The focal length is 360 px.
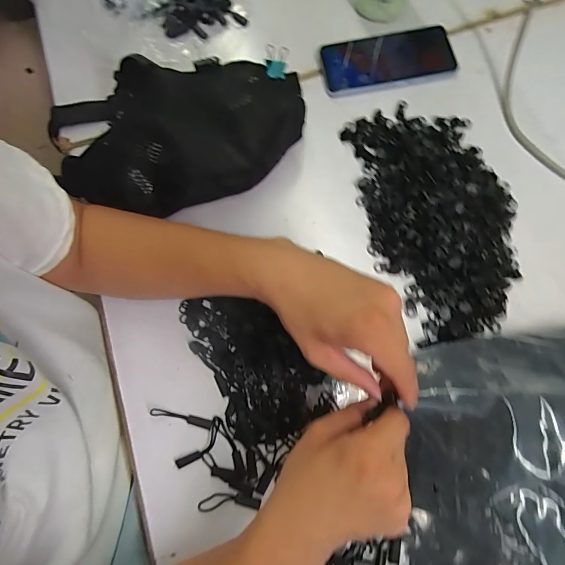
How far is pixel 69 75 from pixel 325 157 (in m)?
0.36

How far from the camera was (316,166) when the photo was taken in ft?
1.40

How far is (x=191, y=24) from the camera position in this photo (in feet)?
1.59

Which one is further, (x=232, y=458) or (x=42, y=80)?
(x=42, y=80)

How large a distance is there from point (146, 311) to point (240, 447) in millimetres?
166

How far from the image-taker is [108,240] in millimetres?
318

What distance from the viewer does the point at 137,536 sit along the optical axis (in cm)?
39.1

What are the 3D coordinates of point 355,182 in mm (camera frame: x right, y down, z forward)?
(84, -115, 416)

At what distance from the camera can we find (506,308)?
0.37 m

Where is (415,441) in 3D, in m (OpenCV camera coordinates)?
(0.119, 0.143, 0.325)

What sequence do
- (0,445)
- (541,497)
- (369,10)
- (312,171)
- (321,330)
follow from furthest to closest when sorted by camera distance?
(369,10) → (312,171) → (0,445) → (541,497) → (321,330)

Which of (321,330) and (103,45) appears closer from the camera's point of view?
(321,330)

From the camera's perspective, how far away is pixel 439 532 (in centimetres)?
32.2

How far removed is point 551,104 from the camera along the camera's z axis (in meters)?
0.43

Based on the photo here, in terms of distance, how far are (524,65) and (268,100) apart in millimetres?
324

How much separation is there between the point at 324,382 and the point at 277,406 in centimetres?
5.1

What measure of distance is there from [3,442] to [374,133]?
0.47 meters

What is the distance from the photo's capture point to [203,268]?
0.28 metres

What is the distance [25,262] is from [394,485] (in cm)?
29.9

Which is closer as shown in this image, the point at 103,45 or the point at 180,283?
the point at 180,283

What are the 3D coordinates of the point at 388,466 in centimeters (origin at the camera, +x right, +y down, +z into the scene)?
(6.3, 11.0, 21.7)

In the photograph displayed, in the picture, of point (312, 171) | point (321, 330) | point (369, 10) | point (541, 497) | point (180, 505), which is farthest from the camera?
point (369, 10)

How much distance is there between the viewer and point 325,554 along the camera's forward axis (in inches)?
9.46
